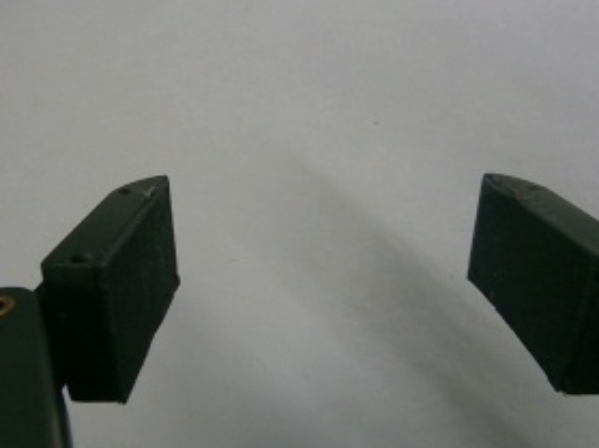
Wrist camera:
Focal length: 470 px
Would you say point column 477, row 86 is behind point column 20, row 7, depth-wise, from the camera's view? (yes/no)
No
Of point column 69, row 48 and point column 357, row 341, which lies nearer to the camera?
Point column 357, row 341
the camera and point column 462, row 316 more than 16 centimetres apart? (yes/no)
No
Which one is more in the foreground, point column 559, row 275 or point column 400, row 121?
Point column 559, row 275
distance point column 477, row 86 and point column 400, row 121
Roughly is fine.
3 centimetres
